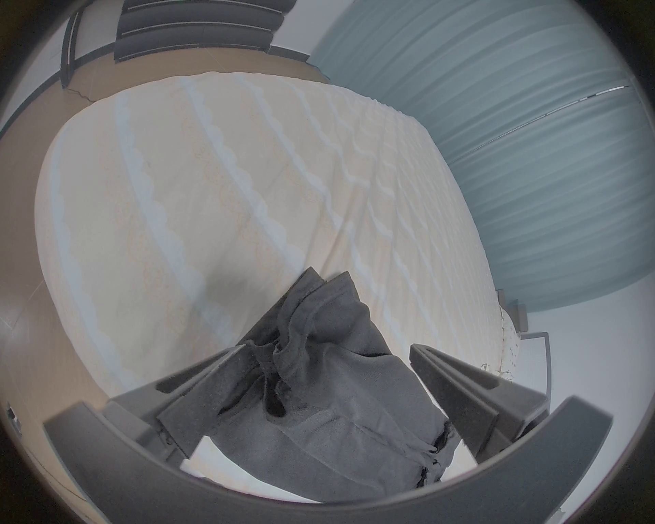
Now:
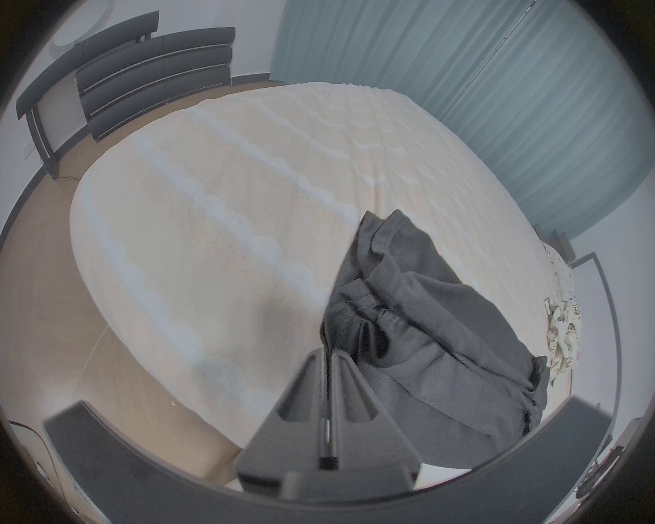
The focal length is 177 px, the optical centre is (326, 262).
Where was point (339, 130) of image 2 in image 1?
[333, 152]
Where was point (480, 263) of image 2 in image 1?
[422, 329]
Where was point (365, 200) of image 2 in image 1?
[320, 246]
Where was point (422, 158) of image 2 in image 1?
[409, 205]
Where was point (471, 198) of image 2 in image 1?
[442, 258]
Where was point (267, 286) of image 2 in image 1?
[183, 321]
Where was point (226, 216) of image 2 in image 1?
[164, 234]
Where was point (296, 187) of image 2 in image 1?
[249, 215]
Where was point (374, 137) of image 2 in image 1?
[368, 170]
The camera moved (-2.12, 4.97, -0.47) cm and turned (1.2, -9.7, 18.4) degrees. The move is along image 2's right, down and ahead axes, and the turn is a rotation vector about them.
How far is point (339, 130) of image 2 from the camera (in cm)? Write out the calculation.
In image 1: (333, 152)
Lens distortion: too large to triangulate
Depth ≈ 23.3 cm
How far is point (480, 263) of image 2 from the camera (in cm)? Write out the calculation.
In image 1: (422, 329)
Lens distortion: too large to triangulate
Depth ≈ 21.9 cm
